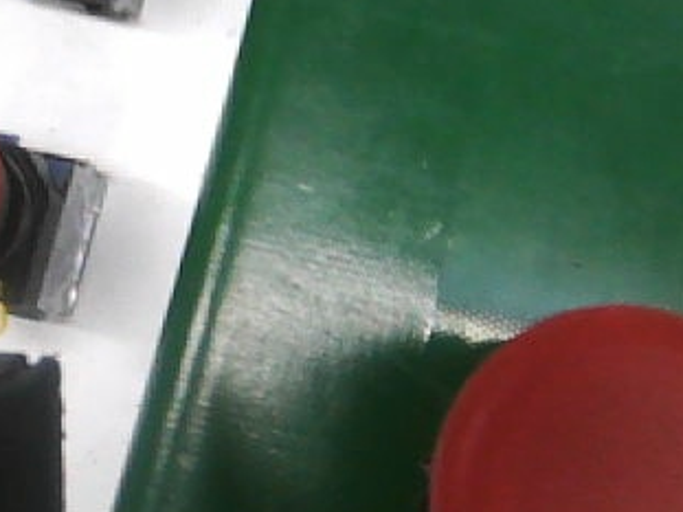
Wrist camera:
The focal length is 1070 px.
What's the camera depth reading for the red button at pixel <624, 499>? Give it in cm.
10.0 centimeters.
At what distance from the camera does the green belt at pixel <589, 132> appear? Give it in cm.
18.5 centimeters.
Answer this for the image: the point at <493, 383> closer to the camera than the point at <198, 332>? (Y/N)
Y.
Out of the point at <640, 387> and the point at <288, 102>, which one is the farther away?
The point at <288, 102>.
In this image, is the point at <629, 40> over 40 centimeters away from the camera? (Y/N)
N.
